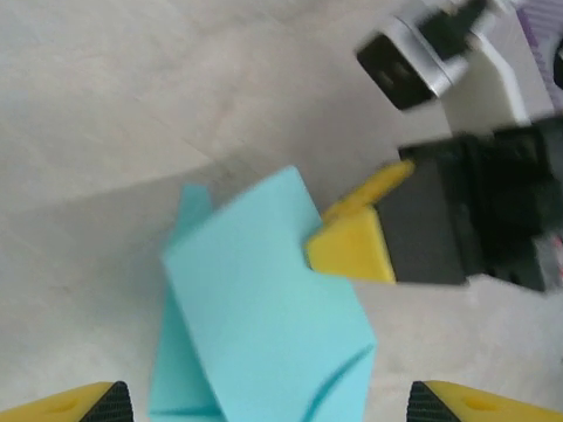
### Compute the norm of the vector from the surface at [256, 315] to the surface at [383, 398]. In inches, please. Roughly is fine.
about 5 inches

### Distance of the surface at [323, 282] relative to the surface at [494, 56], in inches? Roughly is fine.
about 5 inches

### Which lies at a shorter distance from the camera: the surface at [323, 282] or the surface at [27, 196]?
the surface at [27, 196]

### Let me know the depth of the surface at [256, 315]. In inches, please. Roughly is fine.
about 7 inches

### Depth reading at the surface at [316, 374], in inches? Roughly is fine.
about 8 inches

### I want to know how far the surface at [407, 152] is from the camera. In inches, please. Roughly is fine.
about 10 inches

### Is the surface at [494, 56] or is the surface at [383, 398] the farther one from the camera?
the surface at [383, 398]

